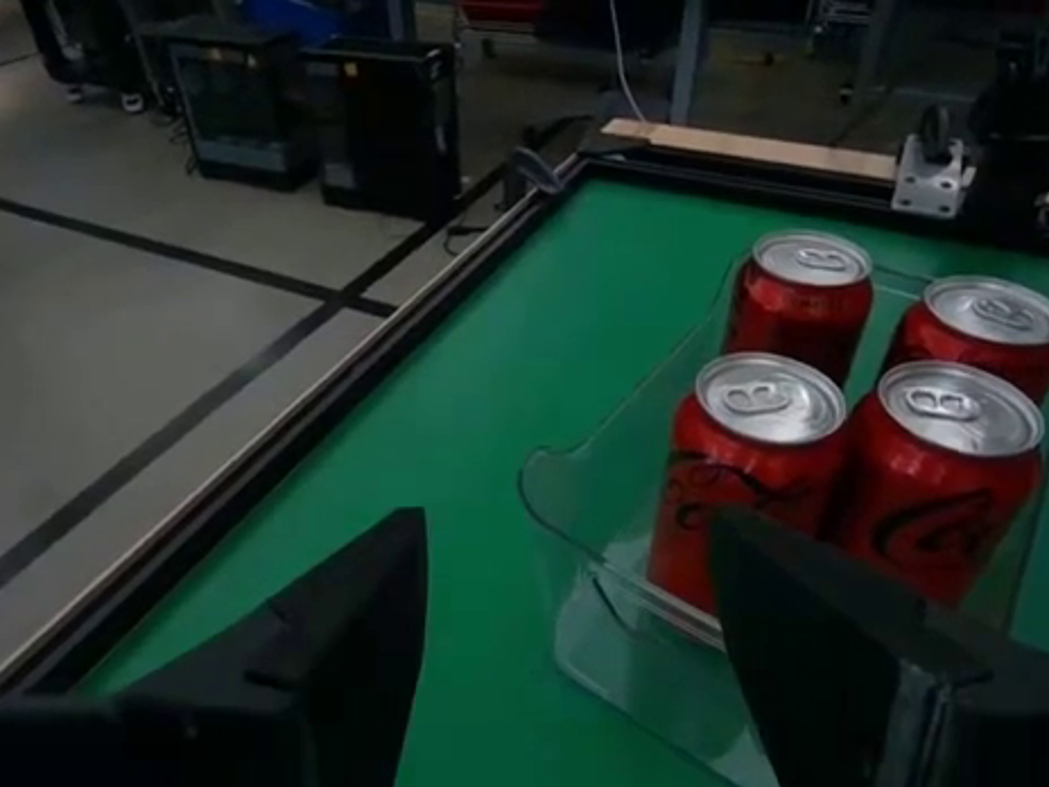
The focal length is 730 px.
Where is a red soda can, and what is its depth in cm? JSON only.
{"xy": [756, 448], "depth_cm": 26.0}
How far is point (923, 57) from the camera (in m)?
3.19
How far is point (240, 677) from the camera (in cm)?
6.0
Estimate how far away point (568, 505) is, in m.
0.39
